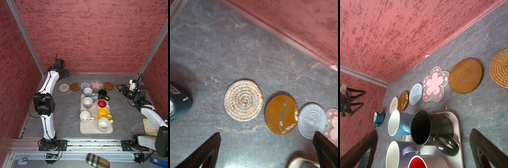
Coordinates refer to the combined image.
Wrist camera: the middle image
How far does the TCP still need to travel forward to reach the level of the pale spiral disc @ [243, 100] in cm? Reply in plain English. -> Approximately 15.6 cm.
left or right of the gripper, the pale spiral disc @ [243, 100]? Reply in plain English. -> That's left.
